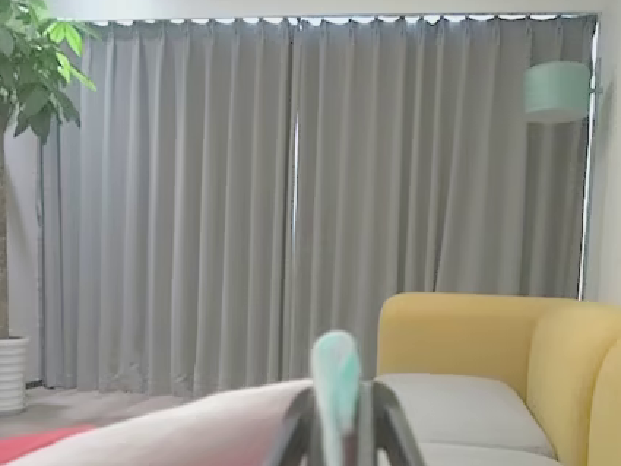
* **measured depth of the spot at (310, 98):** 4.05 meters
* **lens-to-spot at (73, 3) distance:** 4.34 meters
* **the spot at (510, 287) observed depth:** 3.74 meters
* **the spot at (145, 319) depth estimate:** 4.11 meters
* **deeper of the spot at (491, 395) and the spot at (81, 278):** the spot at (81, 278)
